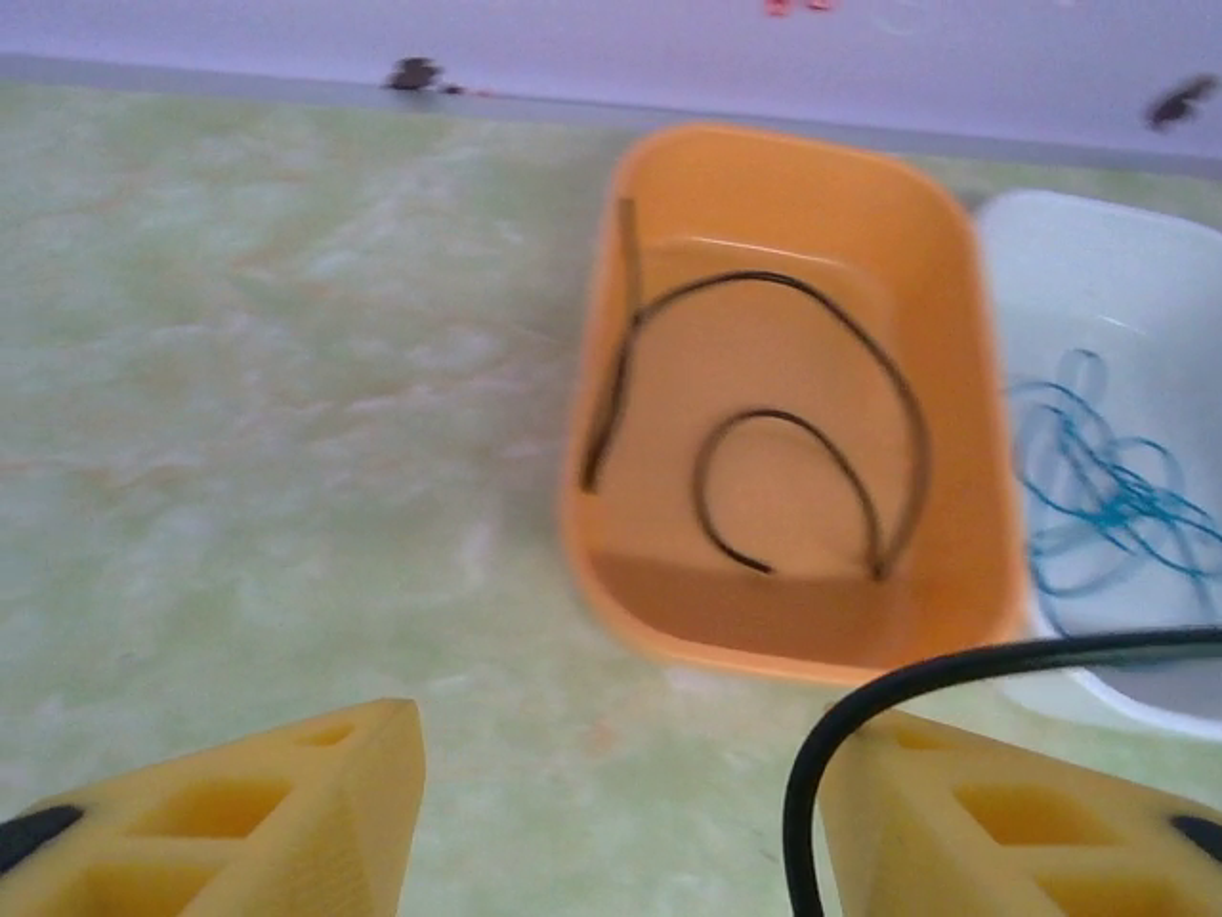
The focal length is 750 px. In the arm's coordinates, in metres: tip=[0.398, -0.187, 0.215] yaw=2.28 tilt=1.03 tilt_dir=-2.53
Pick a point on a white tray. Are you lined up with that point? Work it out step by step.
White tray: pixel (1117, 281)
Where the gripper would land if lowered straight down: (530, 807)
Error right in the picture ≈ 0.287 m
Error up in the picture ≈ 0.255 m
Picture right, in the arm's axes = (cos(yaw), sin(yaw)) = (cos(2.28), sin(2.28)) = (-0.651, 0.759)
Picture up, in the arm's axes = (-sin(yaw), cos(yaw)) = (-0.759, -0.651)
Move = error right * picture right + error up * picture up = 0.287 * (-0.651, 0.759) + 0.255 * (-0.759, -0.651) = (-0.380, 0.052) m
New position = tip + move = (0.398, -0.187) + (-0.380, 0.052) = (0.018, -0.135) m
Length of the move = sqrt((-0.380)^2 + 0.052^2) = 0.384 m
Lined up (within 0.02 m)? 0.384 >= 0.02, so no
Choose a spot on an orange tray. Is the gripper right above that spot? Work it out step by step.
Orange tray: pixel (711, 199)
Where the gripper would land if lowered straight down: (530, 807)
Error right in the picture ≈ 0.067 m
Error up in the picture ≈ 0.269 m
Picture right, in the arm's axes = (cos(yaw), sin(yaw)) = (cos(2.28), sin(2.28)) = (-0.651, 0.759)
Picture up, in the arm's axes = (-sin(yaw), cos(yaw)) = (-0.759, -0.651)
Move = error right * picture right + error up * picture up = 0.067 * (-0.651, 0.759) + 0.269 * (-0.759, -0.651) = (-0.248, -0.124) m
New position = tip + move = (0.398, -0.187) + (-0.248, -0.124) = (0.150, -0.311) m
Length of the move = sqrt((-0.248)^2 + (-0.124)^2) = 0.277 m
Lined up (within 0.02 m)? 0.277 >= 0.02, so no
